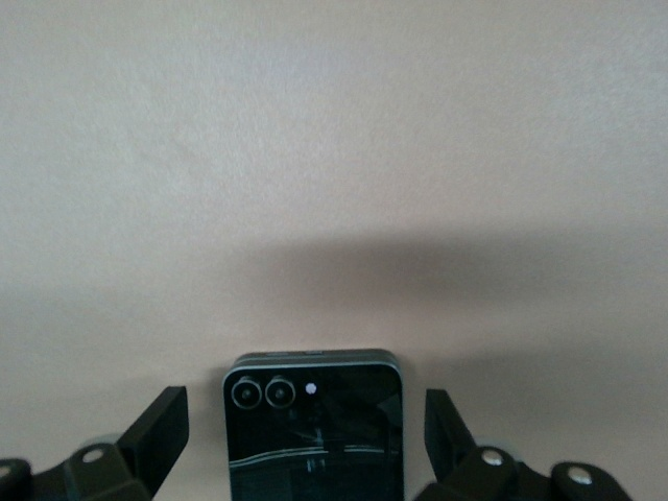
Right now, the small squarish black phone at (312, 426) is 1cm from the gripper tips.
